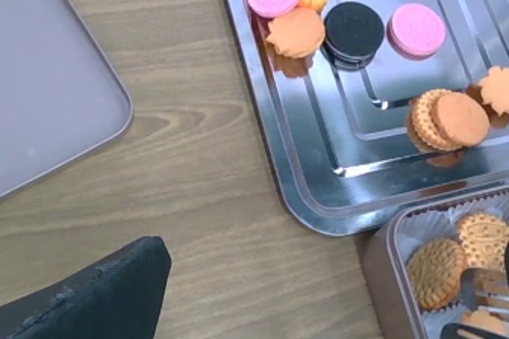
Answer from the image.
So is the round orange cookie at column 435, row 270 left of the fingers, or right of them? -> right
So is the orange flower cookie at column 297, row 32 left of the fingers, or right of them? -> left
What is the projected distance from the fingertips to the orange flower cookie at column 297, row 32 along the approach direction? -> 26.8 centimeters
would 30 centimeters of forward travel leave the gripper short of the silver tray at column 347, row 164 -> no
